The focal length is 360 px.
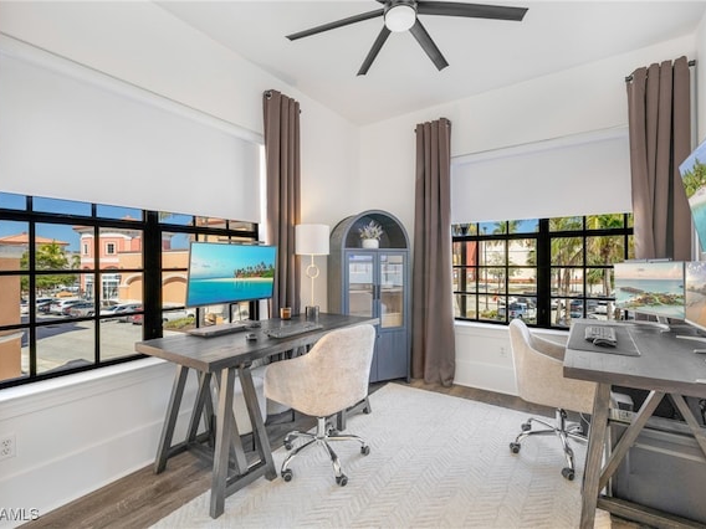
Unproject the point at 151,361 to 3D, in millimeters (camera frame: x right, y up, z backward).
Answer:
(-1321, -639, -2315)

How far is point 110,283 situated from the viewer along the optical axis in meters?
2.24

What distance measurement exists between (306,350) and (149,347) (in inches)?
53.1

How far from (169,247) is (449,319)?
2588mm

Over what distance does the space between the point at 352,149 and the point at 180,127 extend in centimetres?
213

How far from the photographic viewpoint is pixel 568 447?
2.13 m

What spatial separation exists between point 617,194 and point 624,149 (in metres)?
0.37

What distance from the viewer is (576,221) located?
10.8 ft

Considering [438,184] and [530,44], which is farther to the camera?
[438,184]

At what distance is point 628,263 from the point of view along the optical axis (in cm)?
233

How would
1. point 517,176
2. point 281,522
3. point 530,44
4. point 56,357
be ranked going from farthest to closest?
point 517,176 > point 530,44 > point 56,357 > point 281,522

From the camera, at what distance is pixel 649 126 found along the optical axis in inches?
103

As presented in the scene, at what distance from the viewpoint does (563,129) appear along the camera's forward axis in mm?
3104

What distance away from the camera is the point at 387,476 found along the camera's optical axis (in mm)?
2073

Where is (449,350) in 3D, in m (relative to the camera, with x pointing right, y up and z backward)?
(0.97, -0.87, -3.56)

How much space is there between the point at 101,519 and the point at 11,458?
51 centimetres

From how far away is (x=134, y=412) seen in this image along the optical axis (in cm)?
218

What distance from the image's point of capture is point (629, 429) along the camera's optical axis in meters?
1.56

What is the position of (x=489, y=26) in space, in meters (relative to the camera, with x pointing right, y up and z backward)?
(0.96, 1.67, -2.50)

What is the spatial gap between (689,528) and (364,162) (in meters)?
3.88

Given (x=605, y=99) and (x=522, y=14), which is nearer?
(x=522, y=14)

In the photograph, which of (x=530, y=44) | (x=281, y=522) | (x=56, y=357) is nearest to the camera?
(x=281, y=522)

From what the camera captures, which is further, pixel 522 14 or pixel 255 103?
pixel 255 103
